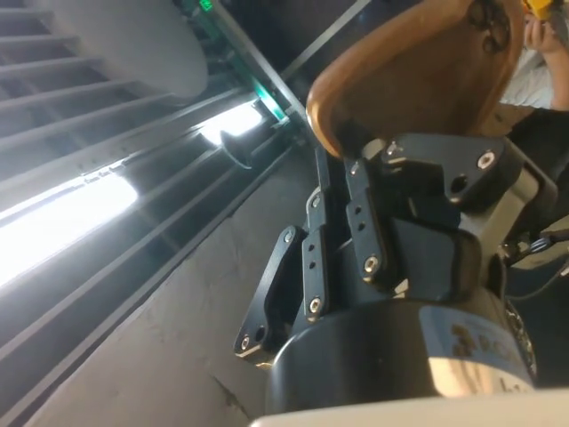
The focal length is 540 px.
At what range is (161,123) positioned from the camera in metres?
3.30

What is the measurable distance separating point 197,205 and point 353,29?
92.96 inches

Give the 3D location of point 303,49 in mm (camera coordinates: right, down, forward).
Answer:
(151, -1548, 4831)

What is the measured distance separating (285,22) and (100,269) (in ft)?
10.05

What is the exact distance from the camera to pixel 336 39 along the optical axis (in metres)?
4.78

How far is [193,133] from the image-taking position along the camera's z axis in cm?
364.8

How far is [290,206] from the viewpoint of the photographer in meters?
4.23

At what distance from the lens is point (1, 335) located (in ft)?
6.56

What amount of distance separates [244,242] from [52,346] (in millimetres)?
1511

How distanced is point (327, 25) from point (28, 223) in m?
3.30

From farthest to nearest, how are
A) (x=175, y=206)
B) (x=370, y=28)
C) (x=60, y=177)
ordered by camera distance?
1. (x=370, y=28)
2. (x=175, y=206)
3. (x=60, y=177)

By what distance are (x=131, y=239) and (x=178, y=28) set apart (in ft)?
6.37

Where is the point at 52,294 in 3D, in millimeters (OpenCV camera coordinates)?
(-969, 294, 2259)

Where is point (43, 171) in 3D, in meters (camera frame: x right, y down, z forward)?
(-1.059, -0.226, 2.371)

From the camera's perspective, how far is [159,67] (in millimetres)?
3648

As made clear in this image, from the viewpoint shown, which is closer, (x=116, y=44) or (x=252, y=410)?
(x=252, y=410)

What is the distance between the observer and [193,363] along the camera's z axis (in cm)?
249.8

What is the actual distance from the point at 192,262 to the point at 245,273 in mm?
435

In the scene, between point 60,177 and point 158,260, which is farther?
point 158,260

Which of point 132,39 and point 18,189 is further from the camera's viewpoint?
point 132,39

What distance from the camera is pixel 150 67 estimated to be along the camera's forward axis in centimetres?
355.8

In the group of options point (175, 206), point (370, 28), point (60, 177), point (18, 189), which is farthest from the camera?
point (370, 28)

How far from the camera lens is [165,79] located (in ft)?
12.03
